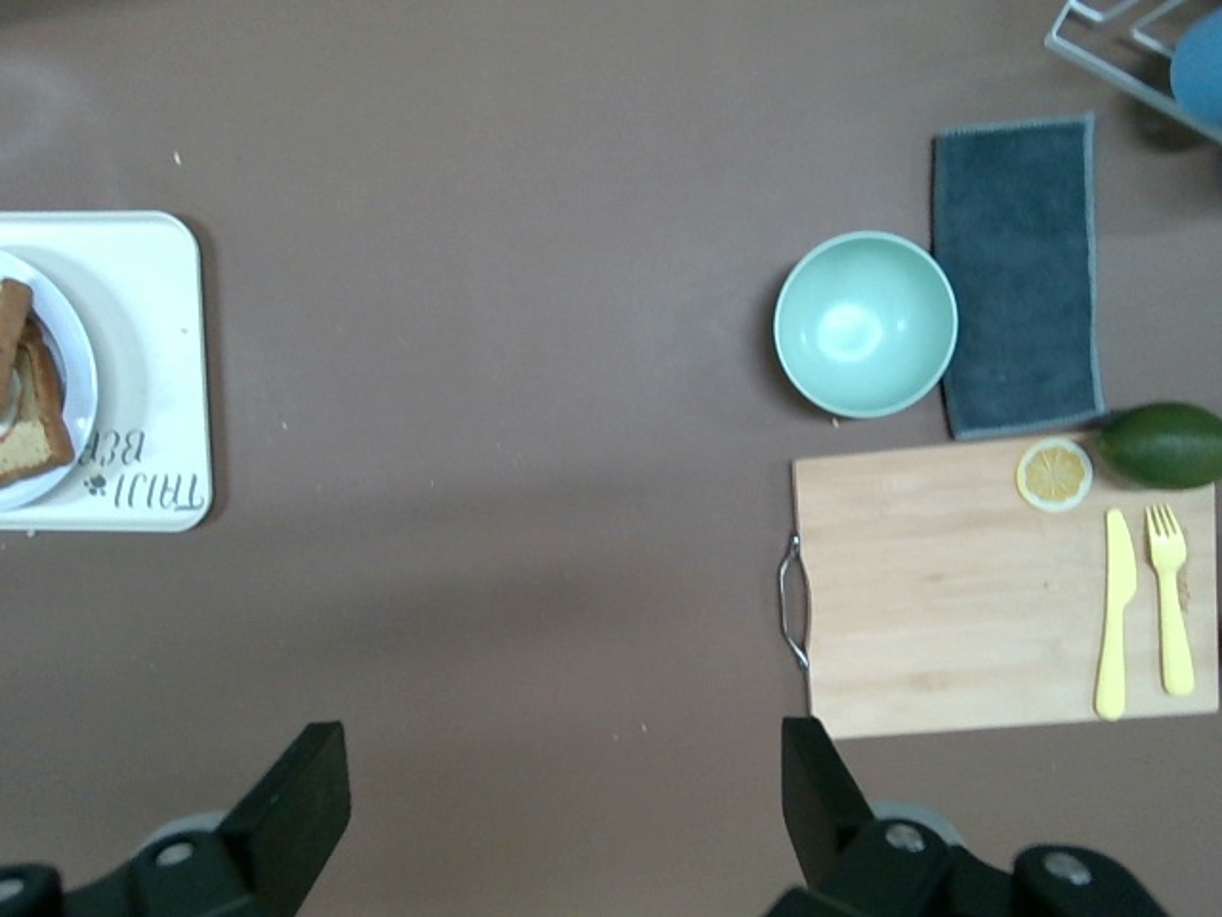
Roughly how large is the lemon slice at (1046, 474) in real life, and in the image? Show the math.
Physical span ≈ 5.8 cm
Edge pixels: (1016, 474), (1091, 474)
Apparent span = 1091 − 1016 = 75 px
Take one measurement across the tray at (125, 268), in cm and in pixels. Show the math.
Physical span ≈ 26.8 cm
Edge pixels: (105, 213), (105, 530)
Apparent span = 530 − 213 = 317 px
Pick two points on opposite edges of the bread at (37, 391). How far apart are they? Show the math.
Physical span ≈ 12.4 cm
Edge pixels: (37, 325), (37, 474)
Apparent span = 474 − 325 = 149 px
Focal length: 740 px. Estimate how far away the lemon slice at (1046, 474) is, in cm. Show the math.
Distance from the camera = focal length × physical span ÷ apparent span = 740 × 5.8 ÷ 75 = 57.2 cm
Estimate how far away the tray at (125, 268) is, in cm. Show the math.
Distance from the camera = focal length × physical span ÷ apparent span = 740 × 26.8 ÷ 317 = 62.6 cm
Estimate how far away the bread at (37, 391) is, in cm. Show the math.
Distance from the camera = focal length × physical span ÷ apparent span = 740 × 12.4 ÷ 149 = 61.6 cm
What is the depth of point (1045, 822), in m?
0.620
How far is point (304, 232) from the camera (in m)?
0.605
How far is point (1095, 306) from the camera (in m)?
0.580
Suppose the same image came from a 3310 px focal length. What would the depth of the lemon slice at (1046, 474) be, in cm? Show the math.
Distance from the camera = focal length × physical span ÷ apparent span = 3310 × 5.8 ÷ 75 = 256.0 cm
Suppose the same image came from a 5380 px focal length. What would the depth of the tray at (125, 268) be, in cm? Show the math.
Distance from the camera = focal length × physical span ÷ apparent span = 5380 × 26.8 ÷ 317 = 454.8 cm
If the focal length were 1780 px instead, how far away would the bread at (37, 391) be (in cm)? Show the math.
Distance from the camera = focal length × physical span ÷ apparent span = 1780 × 12.4 ÷ 149 = 148.1 cm
